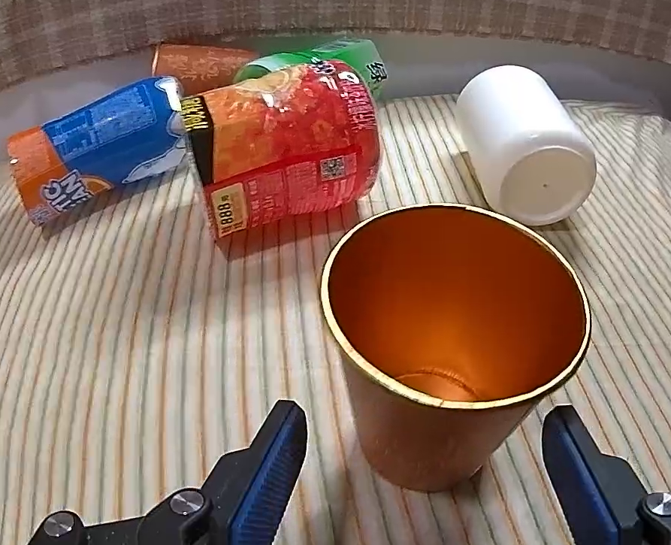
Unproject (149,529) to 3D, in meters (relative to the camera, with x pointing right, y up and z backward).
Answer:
(-0.035, -0.044, -0.068)

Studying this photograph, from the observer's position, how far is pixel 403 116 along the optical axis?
359 millimetres

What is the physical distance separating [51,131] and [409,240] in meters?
0.235

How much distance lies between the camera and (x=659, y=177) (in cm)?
30.0

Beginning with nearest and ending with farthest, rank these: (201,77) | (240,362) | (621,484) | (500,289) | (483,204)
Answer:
1. (621,484)
2. (500,289)
3. (240,362)
4. (483,204)
5. (201,77)

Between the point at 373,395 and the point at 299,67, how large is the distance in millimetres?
183

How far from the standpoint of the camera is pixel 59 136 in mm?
238

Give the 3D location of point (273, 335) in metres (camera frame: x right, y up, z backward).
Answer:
(-0.028, -0.028, -0.206)

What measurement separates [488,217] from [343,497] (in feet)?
0.358

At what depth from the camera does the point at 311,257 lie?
24.2 cm

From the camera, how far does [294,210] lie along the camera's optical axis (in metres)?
0.238

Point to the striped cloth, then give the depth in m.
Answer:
[42, 345], 0.201 m

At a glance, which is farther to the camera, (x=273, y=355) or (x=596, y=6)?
(x=596, y=6)

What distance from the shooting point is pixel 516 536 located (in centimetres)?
13.8

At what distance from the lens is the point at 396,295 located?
0.151 m

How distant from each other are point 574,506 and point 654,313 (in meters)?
0.185

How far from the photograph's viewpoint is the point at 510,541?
13.7cm

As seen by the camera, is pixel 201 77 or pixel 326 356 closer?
pixel 326 356
